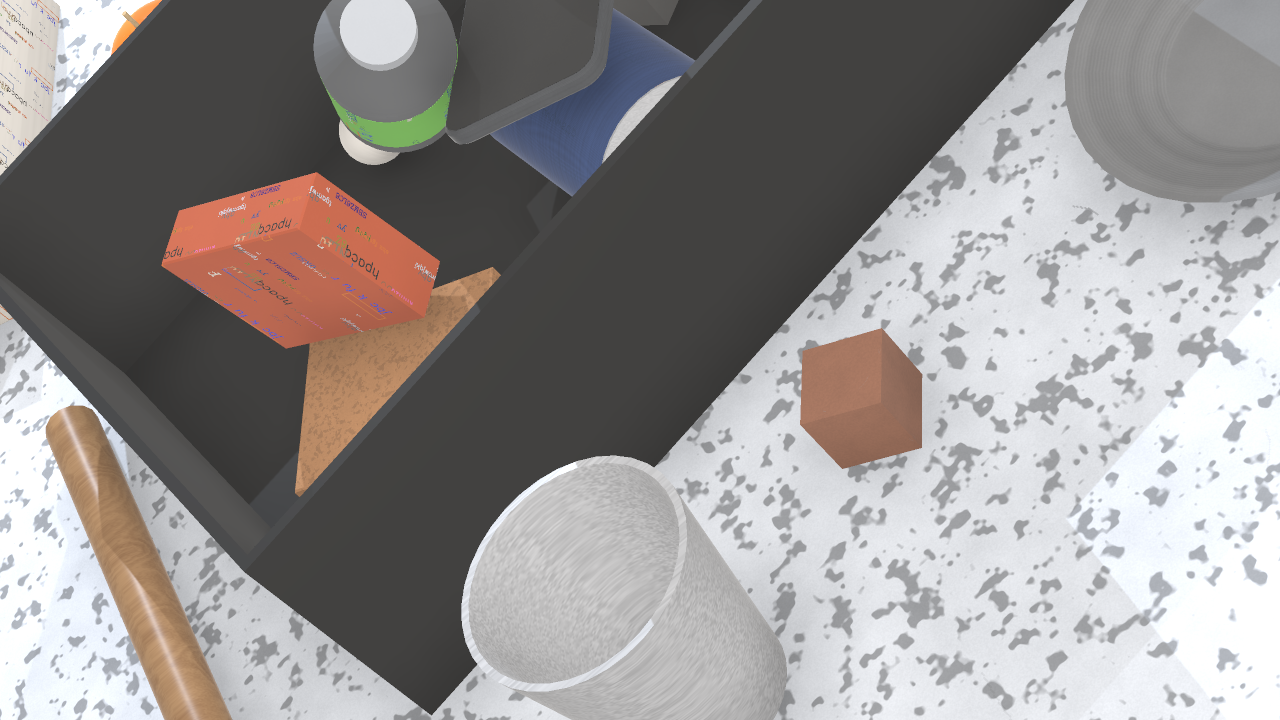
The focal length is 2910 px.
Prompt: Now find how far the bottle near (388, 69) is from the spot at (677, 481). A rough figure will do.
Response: approximately 20 cm

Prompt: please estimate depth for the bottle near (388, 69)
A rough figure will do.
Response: approximately 115 cm

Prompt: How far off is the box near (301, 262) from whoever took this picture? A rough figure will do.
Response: approximately 117 cm

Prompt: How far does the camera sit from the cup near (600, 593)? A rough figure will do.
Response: approximately 106 cm

